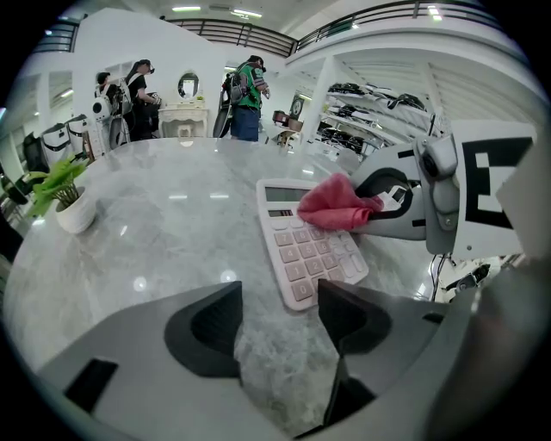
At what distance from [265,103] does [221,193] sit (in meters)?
4.95

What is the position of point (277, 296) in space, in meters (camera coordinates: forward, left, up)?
(0.106, 0.002, -0.069)

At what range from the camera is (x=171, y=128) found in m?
1.96

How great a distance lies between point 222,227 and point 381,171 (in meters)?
0.18

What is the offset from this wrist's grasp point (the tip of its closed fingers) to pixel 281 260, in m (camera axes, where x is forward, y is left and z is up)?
(0.005, 0.006, 0.016)

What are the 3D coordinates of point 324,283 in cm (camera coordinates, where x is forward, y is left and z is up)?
(8.9, -3.4, -4.8)

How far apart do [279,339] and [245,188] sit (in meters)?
0.21

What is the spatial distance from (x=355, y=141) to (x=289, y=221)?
2.22m

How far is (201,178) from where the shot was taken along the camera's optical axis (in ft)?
0.68

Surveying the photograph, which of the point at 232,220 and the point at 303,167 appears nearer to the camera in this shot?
the point at 232,220

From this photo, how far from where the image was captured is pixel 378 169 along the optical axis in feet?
0.36

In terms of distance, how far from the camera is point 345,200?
0.12 m

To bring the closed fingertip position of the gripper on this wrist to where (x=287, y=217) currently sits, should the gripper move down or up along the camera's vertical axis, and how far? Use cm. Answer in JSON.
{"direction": "up", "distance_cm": 5.6}

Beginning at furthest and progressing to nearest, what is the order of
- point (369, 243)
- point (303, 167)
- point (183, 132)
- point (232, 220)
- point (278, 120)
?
point (183, 132)
point (278, 120)
point (303, 167)
point (369, 243)
point (232, 220)

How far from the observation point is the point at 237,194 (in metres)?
0.20

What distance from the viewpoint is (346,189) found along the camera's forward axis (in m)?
0.12

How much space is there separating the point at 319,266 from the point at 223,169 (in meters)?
0.26

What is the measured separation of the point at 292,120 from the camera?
1614mm

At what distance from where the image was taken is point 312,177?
1.159 ft

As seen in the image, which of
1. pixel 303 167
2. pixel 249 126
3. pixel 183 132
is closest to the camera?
pixel 303 167

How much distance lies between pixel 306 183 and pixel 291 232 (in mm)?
87

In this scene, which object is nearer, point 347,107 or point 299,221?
point 299,221

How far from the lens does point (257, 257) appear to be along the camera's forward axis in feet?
0.43

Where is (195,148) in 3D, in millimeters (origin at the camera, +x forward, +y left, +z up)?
(311, 241, 205)

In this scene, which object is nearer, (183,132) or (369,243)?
(369,243)

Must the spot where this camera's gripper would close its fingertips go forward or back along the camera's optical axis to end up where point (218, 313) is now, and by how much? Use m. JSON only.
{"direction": "back", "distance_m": 0.051}

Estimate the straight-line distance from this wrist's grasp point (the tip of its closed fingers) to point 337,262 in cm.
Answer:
6.0
